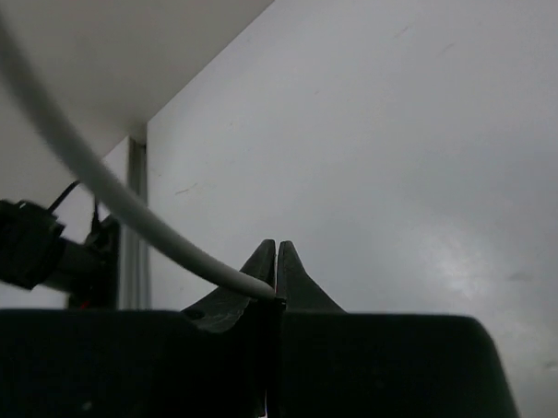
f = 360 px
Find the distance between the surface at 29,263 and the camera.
39.1 cm
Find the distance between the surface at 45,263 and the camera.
41.0 cm
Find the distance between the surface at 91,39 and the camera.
55.7 cm
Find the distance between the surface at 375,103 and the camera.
33.1 cm
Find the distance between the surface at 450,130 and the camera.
26.8 cm
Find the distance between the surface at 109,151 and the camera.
68.1 cm
